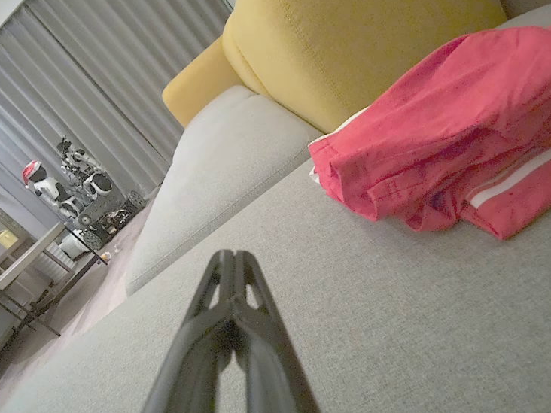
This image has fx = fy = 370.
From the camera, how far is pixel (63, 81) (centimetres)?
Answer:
343.9 centimetres
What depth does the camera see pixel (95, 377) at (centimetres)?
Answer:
40.4 centimetres
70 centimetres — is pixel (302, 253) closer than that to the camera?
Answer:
yep
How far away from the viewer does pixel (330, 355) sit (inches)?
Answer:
9.4 inches
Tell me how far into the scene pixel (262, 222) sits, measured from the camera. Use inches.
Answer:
17.5 inches
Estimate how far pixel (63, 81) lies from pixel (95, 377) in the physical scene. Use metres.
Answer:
3.815 metres
